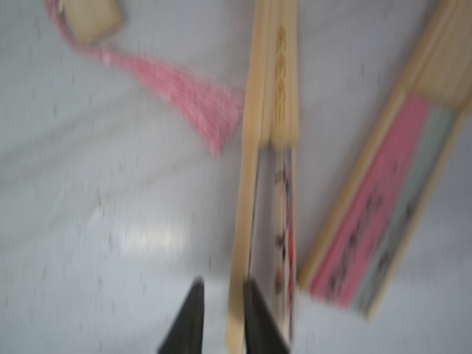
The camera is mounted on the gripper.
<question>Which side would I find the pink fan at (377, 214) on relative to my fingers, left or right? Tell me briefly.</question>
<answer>Right, I think.</answer>
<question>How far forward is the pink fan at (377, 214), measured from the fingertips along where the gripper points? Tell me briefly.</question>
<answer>Still 2.0 cm.</answer>
